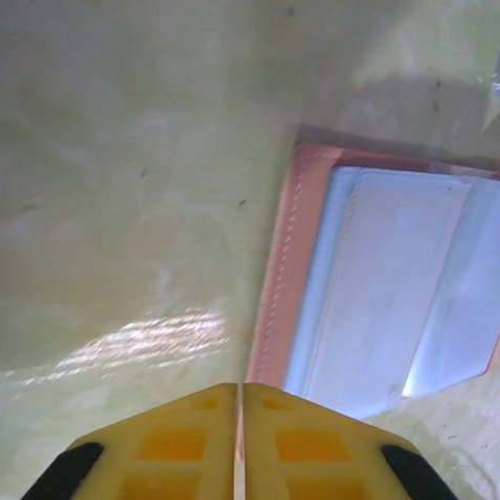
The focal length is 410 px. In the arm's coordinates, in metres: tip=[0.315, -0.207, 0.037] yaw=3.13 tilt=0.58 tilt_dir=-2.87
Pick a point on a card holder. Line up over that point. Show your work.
Card holder: at (402, 291)
Spot straight below the gripper: (193, 328)
Error right in the picture ≈ 0.073 m
Error up in the picture ≈ -0.001 m
Picture right, in the arm's axes = (cos(yaw), sin(yaw)) = (cos(3.13), sin(3.13)) = (-1.000, 0.012)
Picture up, in the arm's axes = (-sin(yaw), cos(yaw)) = (-0.012, -1.000)
Move = error right × picture right + error up × picture up = 0.073 × (-1.000, 0.012) + (-0.001) × (-0.012, -1.000) = (-0.073, 0.002) m
Target = tip + move = (0.315, -0.207) + (-0.073, 0.002) = (0.242, -0.205) m
Length of the move = √((-0.073)² + 0.002²) = 0.073 m
Already lined up (within 0.02 m)? 0.073 ≥ 0.02, so no
